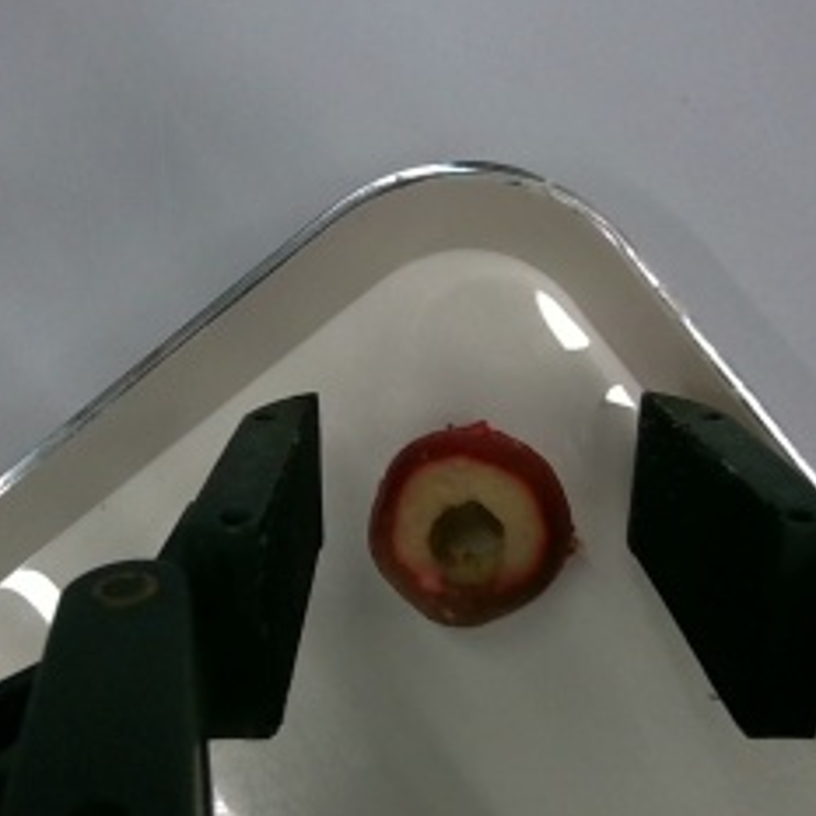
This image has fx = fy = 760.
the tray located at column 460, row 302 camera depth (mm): 125
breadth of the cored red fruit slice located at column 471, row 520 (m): 0.03
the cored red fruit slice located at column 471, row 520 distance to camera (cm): 11
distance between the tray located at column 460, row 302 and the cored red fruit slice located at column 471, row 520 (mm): 38
